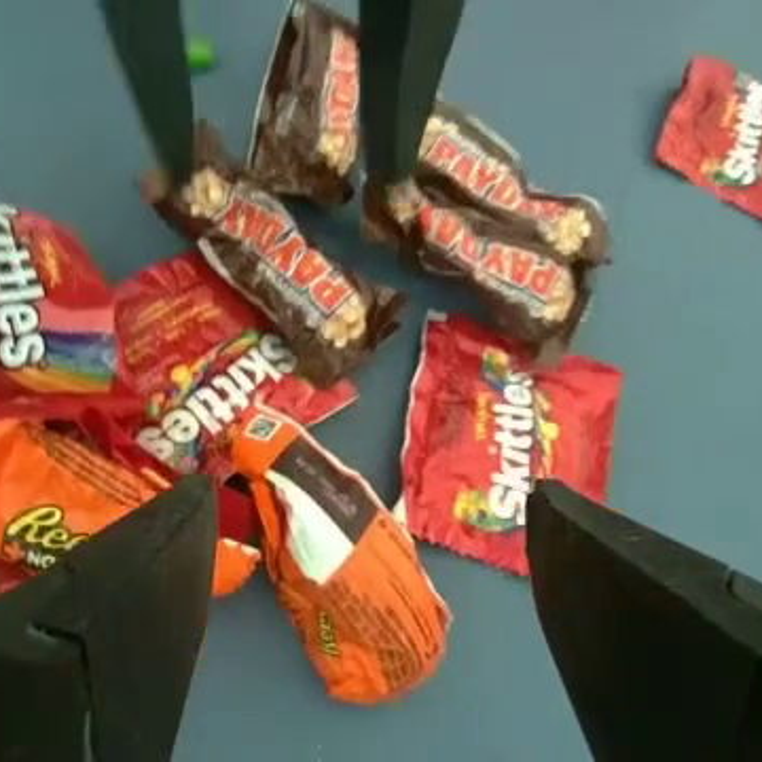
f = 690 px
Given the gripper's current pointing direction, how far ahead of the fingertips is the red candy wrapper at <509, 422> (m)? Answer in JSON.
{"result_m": 0.109}
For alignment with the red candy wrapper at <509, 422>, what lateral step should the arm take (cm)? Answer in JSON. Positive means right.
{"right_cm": 5.3}
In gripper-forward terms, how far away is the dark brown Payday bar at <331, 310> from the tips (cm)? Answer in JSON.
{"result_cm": 10.6}
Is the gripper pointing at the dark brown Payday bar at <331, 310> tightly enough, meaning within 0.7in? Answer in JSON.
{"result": true}
